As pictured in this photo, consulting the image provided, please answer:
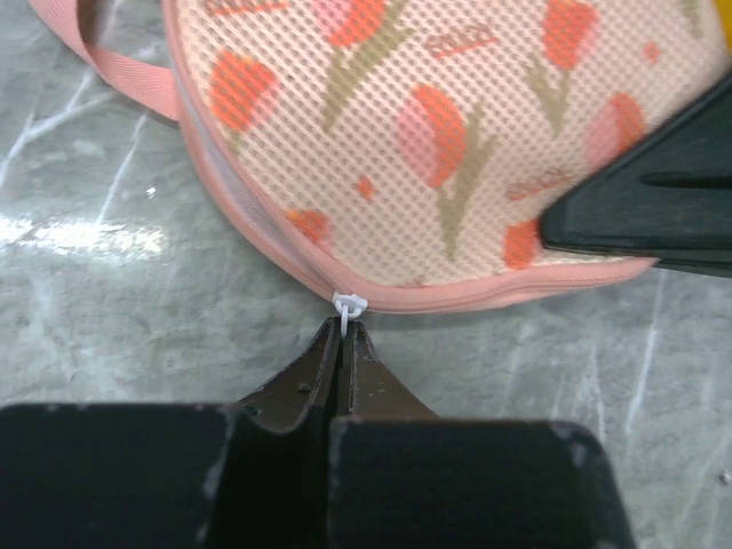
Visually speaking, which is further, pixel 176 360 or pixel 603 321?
pixel 603 321

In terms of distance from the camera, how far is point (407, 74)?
0.13 metres

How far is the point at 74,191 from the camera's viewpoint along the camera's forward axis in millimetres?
143

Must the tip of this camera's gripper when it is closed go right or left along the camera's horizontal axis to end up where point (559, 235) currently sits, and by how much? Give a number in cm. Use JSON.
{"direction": "right", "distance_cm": 7.1}

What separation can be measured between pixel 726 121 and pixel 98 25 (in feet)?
0.68

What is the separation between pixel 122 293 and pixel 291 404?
0.10 meters

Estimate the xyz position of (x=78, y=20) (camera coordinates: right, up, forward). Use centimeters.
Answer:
(-9.6, 8.6, 14.8)

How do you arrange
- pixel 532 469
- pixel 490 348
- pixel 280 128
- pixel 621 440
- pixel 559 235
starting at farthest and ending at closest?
pixel 621 440
pixel 490 348
pixel 559 235
pixel 280 128
pixel 532 469

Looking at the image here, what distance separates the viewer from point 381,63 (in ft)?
0.43

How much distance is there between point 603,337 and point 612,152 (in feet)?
0.36

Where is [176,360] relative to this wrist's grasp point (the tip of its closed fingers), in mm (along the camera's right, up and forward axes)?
(-57, -10, 1)

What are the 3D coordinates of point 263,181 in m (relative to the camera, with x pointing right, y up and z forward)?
(-0.029, 0.028, 0.129)

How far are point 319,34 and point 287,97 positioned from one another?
0.068 ft

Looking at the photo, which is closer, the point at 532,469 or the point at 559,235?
the point at 532,469

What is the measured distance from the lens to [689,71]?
148 mm

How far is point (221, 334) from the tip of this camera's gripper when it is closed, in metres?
0.04

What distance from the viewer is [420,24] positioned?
0.436ft

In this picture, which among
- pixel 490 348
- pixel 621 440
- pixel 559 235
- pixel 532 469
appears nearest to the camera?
pixel 532 469

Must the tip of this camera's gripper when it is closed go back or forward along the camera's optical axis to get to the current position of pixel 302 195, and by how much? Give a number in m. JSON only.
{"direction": "back", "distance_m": 0.018}

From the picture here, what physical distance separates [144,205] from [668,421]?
0.890 ft

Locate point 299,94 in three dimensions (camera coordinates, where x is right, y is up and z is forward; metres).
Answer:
(-0.019, 0.052, 0.127)

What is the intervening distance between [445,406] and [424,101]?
120mm

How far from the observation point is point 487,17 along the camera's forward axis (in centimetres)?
13.7

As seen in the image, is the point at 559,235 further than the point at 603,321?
No

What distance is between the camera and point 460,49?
0.442 feet

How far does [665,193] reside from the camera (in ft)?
0.46

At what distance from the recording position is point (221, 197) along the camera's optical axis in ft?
0.45
